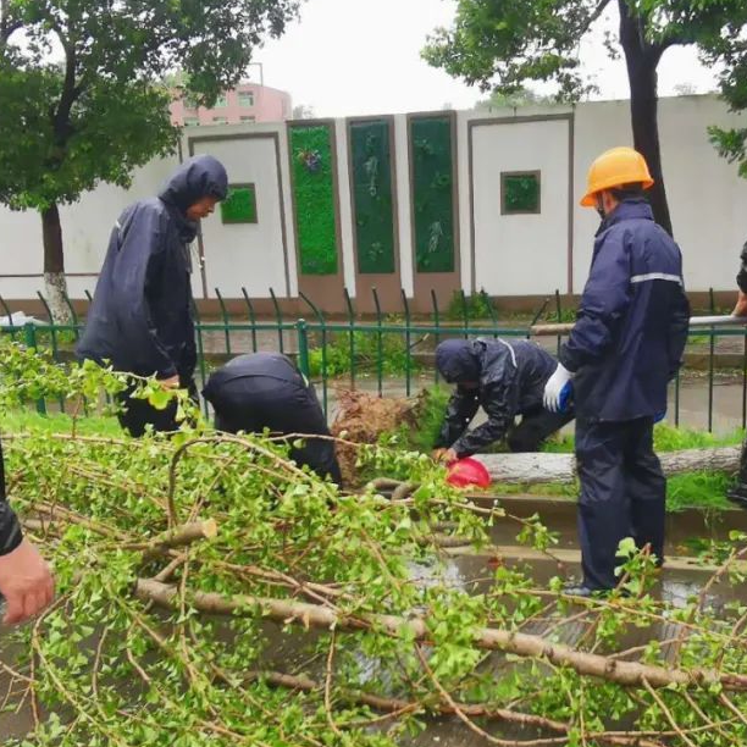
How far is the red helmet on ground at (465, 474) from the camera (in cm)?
584.4
